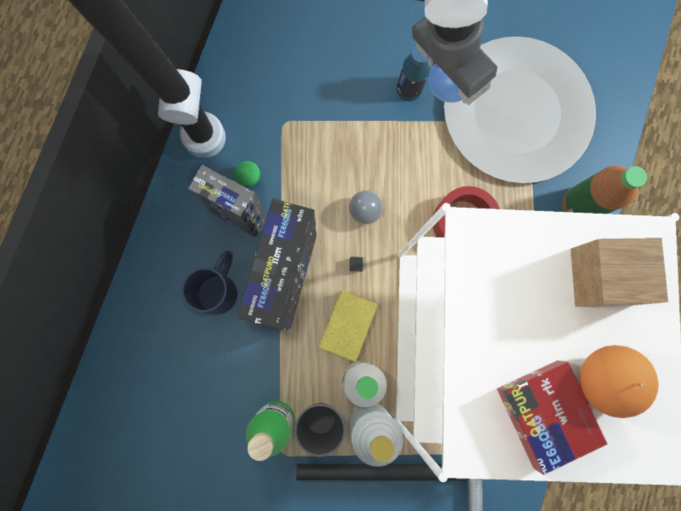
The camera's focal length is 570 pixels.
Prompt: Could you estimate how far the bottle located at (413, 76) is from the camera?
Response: Maybe 907 mm.

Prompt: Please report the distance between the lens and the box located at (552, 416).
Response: About 540 mm from the camera.

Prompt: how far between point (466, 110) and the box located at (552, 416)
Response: Around 608 mm, point to point.

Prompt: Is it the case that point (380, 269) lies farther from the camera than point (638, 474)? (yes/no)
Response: yes

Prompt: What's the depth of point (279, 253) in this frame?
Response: It's 745 mm away.

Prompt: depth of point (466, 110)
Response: Somewhere near 991 mm.

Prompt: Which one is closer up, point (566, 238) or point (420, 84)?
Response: Point (566, 238) is closest.

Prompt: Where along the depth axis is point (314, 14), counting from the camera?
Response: Its depth is about 1016 mm.

